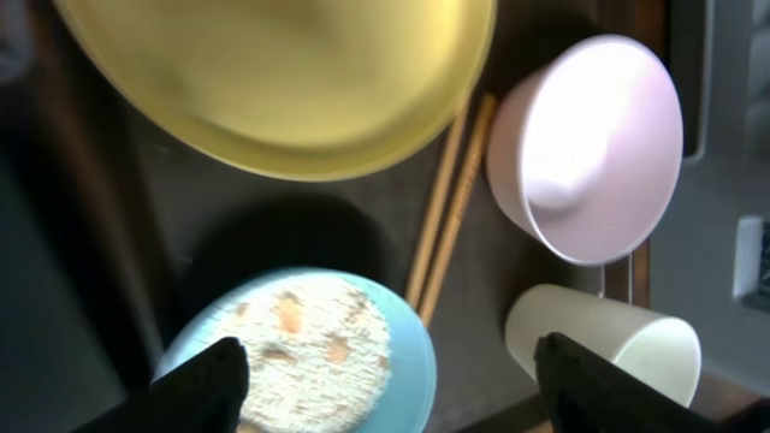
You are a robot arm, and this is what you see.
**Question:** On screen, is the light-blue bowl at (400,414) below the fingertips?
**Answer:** Yes.

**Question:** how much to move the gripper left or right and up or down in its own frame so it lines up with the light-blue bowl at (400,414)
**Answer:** 7 mm to the right; 118 mm down.

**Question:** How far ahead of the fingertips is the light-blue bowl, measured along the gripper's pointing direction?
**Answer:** 73 mm.

